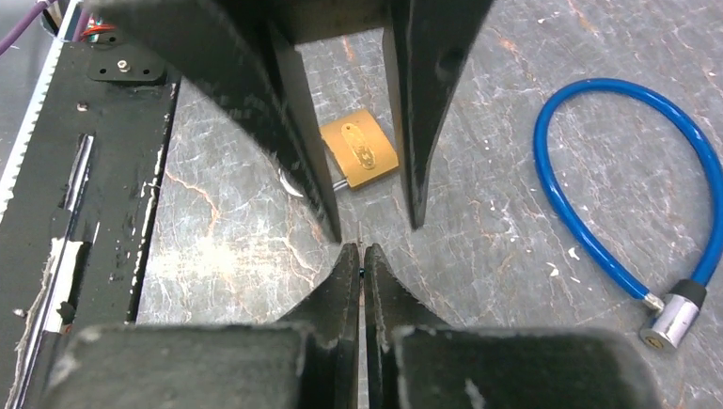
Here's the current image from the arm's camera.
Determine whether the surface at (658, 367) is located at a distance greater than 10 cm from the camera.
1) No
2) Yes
2
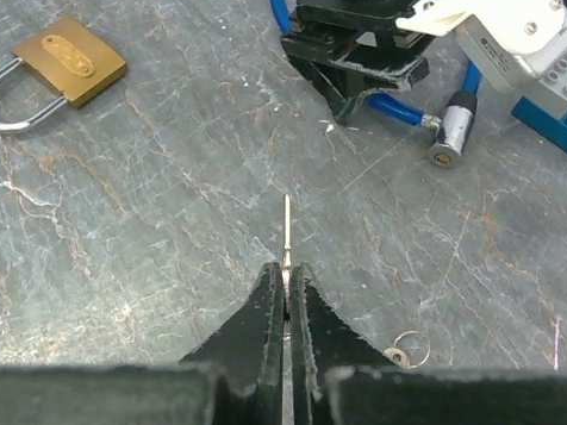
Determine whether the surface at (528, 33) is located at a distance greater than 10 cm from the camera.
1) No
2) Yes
2
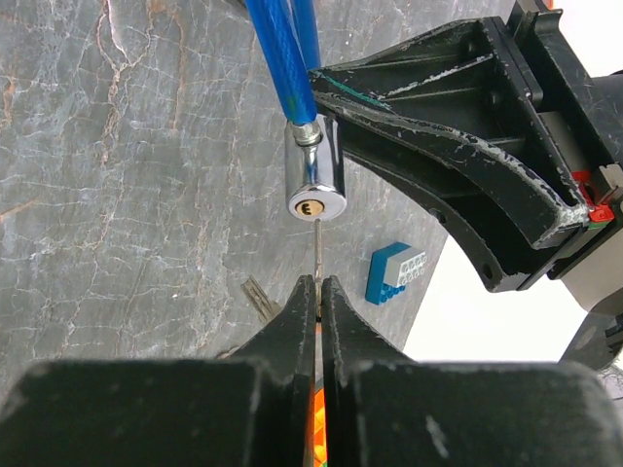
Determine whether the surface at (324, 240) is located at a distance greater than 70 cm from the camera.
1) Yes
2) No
2
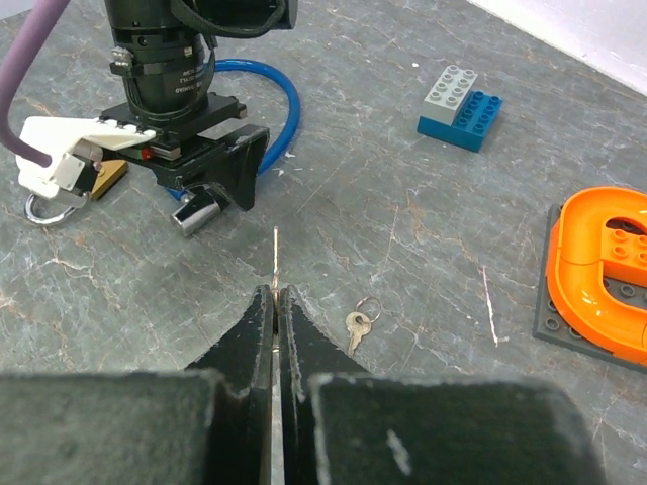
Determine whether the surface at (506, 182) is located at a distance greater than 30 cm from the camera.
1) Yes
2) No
1
